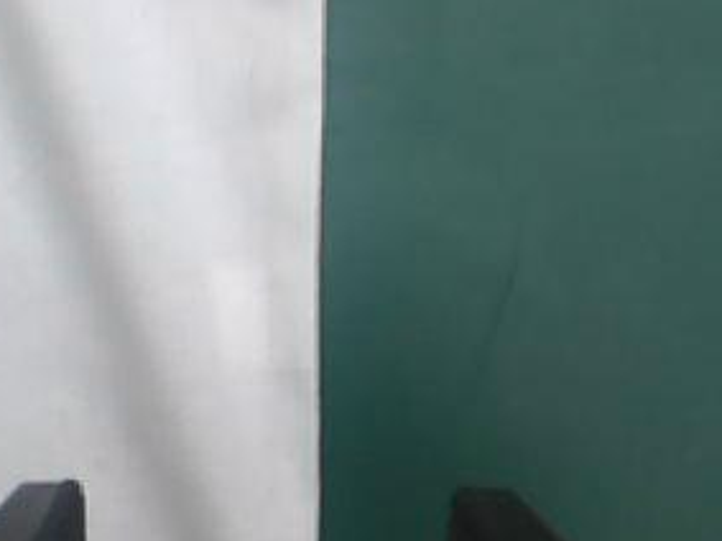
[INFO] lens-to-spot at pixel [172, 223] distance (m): 0.247
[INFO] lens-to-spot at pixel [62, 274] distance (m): 0.246
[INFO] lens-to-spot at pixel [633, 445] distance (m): 0.250
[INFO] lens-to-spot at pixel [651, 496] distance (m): 0.249
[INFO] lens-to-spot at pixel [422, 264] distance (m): 0.249
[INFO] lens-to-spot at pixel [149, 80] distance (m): 0.247
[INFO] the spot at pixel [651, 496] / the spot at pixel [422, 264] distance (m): 0.062
